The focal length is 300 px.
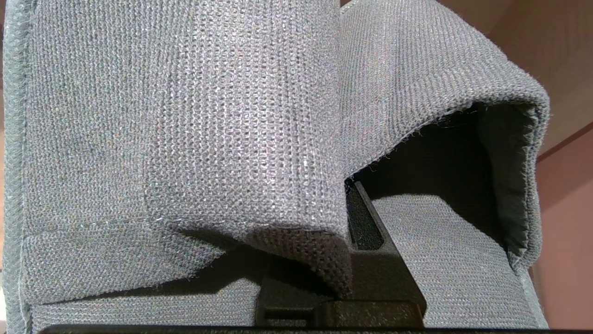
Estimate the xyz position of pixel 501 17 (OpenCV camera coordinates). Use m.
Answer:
(0.625, -0.461, 0.912)

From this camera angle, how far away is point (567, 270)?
58.8 cm

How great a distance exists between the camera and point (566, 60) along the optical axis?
64.4 cm

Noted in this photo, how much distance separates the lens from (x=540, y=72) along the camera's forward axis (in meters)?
0.713

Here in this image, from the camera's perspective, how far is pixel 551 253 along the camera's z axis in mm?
630

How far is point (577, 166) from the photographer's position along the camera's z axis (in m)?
0.595

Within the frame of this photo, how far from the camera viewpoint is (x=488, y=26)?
37.39 inches

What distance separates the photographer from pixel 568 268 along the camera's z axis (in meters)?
0.586

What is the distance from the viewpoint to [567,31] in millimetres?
653

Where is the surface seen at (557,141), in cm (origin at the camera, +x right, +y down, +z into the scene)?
(55.4, -5.5, 63.3)

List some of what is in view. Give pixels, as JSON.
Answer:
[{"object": "slippers", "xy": [186, 115]}]
